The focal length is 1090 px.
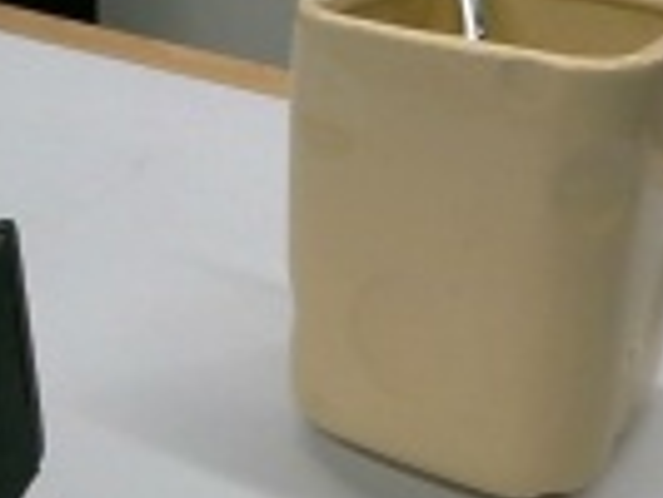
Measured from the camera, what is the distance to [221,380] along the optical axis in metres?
0.297

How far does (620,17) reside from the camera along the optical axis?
0.857ft

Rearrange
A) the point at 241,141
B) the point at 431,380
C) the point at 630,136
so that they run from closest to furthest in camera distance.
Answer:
the point at 630,136, the point at 431,380, the point at 241,141

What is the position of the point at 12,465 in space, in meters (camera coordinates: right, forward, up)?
(-0.025, 0.091, -0.017)

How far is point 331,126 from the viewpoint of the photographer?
0.227m

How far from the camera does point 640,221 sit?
220 mm

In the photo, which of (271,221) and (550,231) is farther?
(271,221)

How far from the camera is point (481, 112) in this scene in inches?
8.11

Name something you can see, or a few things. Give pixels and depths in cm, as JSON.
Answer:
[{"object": "cup", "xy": [500, 216], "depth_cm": 21.2}]

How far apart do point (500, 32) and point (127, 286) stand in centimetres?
14.2

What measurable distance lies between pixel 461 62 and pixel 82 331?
0.160m

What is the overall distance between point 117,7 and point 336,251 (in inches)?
70.87

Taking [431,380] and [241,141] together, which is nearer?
[431,380]

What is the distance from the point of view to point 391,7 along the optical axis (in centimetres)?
26.2

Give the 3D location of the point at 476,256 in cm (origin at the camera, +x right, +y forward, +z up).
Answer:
(3.0, 21.9, -0.1)

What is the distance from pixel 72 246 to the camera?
14.44 inches

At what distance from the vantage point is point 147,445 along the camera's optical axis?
0.891 feet
